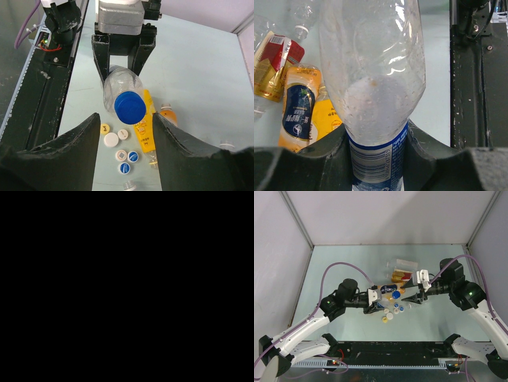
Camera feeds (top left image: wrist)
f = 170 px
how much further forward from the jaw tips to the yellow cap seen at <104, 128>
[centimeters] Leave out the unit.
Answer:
14.9
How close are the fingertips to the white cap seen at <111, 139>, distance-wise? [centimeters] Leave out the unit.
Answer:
33.3
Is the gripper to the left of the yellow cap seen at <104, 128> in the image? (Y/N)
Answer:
N
